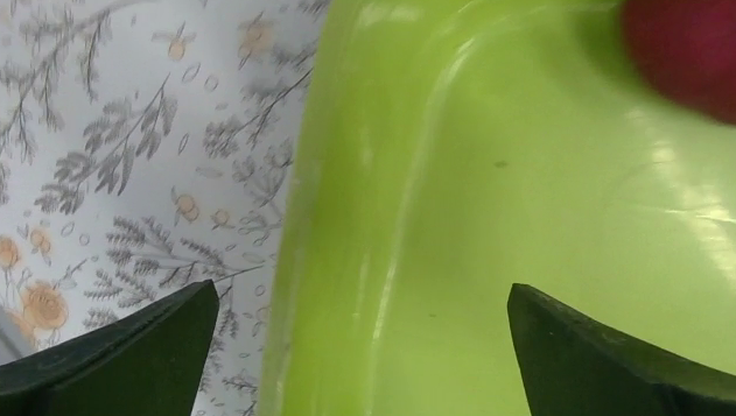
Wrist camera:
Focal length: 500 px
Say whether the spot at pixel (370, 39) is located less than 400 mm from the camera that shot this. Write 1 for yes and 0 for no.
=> 1
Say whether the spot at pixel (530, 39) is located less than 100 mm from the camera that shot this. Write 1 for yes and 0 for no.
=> 0
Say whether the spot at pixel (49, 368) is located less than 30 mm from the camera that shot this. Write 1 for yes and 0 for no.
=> 0
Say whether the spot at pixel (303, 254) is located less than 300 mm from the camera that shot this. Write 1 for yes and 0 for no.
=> 1
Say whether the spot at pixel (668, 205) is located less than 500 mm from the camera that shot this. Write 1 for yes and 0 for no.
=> 1
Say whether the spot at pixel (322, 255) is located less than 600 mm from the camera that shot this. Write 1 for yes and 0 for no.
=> 1
